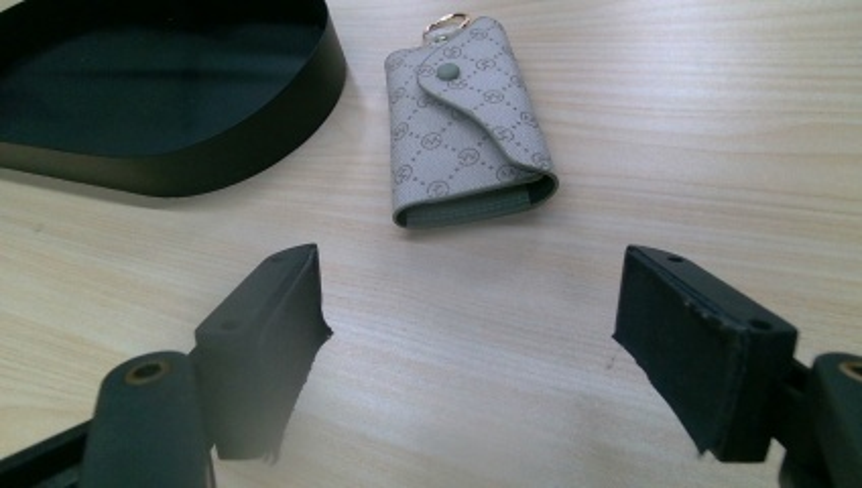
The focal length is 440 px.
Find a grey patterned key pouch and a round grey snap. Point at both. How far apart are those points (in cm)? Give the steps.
Grey patterned key pouch: pixel (470, 157), depth ≈ 17.3 cm
Round grey snap: pixel (448, 72), depth ≈ 19.2 cm
Offset across the image ≈ 4.2 cm
Depth offset = 19.2 - 17.3 = 1.9 cm
Total distance = √(offset across the image² + depth offset²) = √(4.2² + 1.9²) = 4.6 cm
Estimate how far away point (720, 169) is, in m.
0.174
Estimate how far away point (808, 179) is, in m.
0.165
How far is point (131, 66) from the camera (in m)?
0.299
